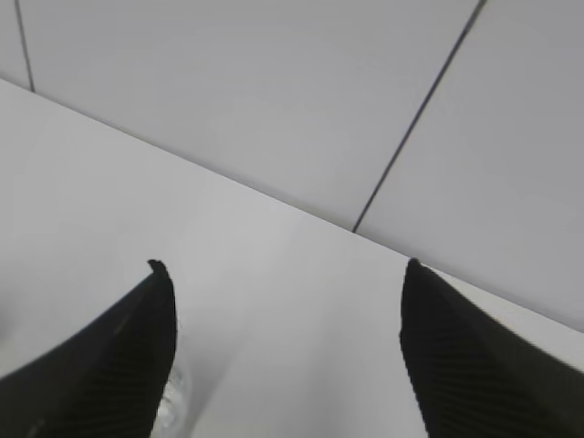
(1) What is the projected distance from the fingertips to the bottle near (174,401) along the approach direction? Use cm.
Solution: 14.4 centimeters
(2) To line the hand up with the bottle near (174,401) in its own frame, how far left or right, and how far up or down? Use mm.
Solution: 82 millimeters left; 198 millimeters down
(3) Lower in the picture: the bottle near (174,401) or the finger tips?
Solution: the bottle near (174,401)
